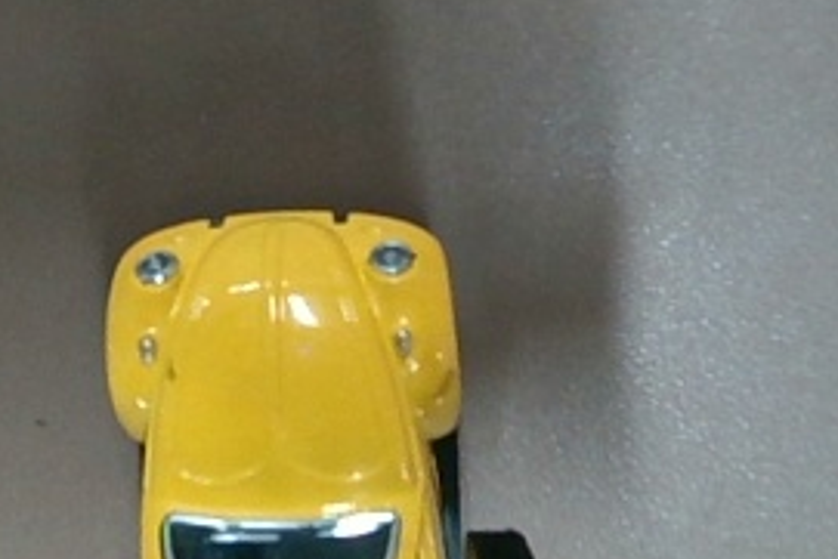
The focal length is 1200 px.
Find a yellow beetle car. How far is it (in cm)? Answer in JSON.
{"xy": [279, 344], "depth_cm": 14.1}
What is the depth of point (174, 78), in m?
0.173
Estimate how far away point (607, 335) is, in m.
0.171
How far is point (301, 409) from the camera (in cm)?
13.9
